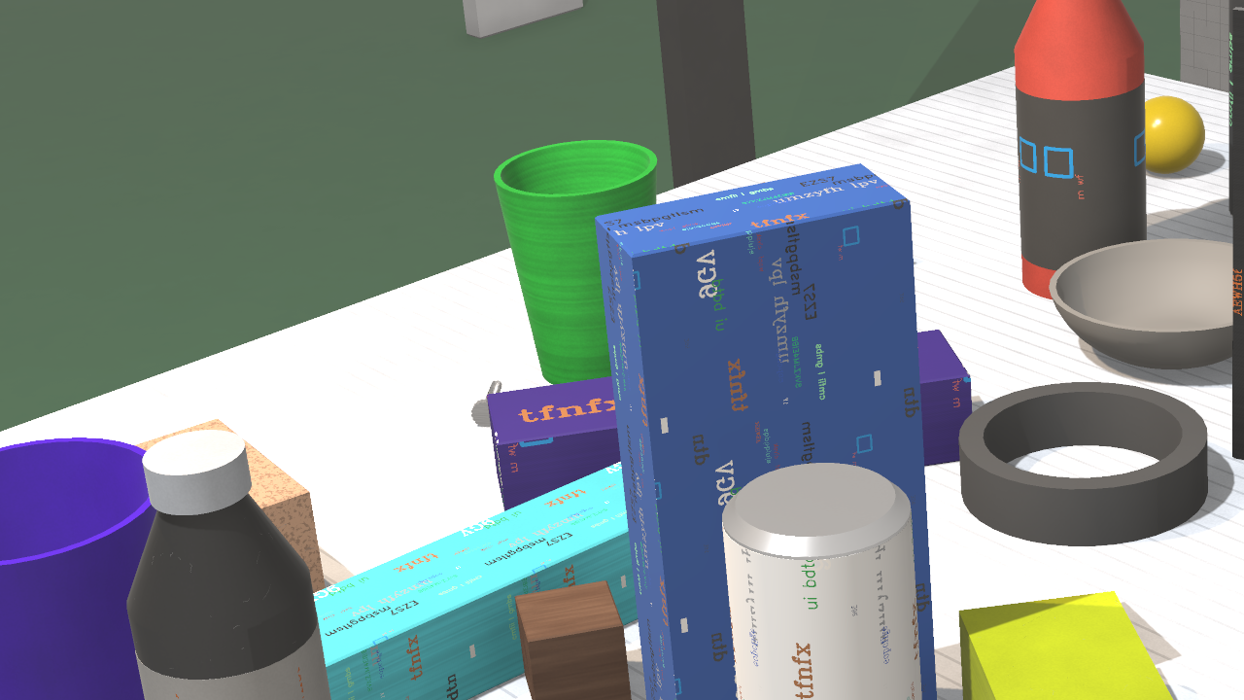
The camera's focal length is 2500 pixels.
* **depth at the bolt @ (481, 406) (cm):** 108.2
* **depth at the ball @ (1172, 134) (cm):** 126.3
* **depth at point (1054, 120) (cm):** 111.6
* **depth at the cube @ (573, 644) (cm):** 85.1
